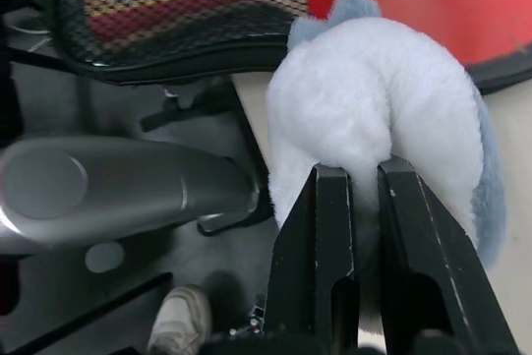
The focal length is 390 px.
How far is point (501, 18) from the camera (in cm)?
19.2
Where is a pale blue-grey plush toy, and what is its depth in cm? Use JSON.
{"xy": [366, 89], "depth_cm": 9.0}
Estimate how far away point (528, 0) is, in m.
0.194
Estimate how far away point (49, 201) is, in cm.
30.0
